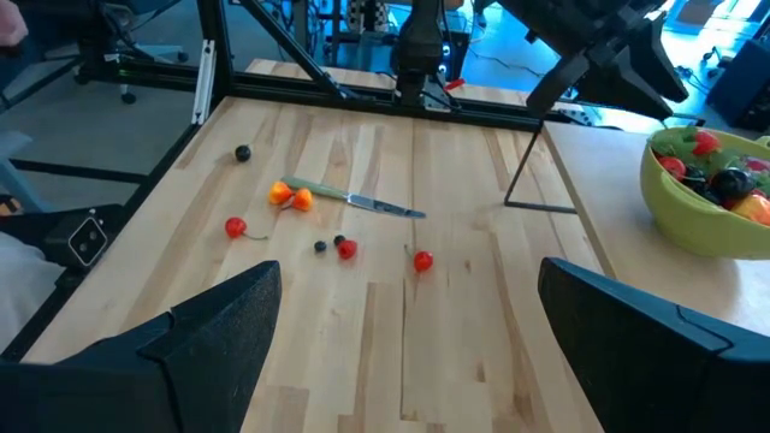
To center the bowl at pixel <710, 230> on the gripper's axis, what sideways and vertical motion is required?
right by 24.2 cm; down by 6.0 cm

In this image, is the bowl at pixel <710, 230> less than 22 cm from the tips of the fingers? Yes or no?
no

